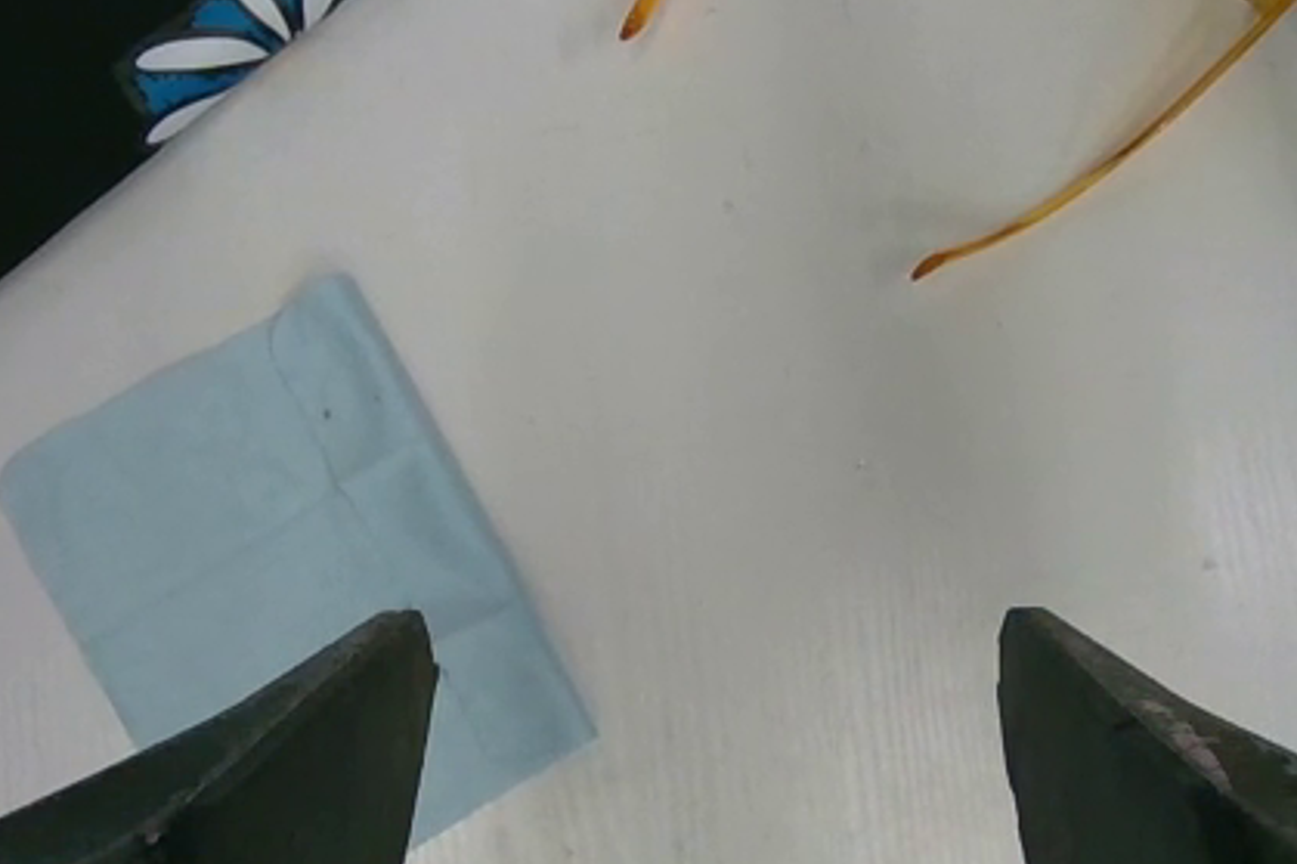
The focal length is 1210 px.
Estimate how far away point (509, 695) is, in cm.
31.3
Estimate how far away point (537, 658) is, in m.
0.32
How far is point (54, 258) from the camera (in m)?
0.31
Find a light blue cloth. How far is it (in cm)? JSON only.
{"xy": [264, 497], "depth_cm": 31.0}
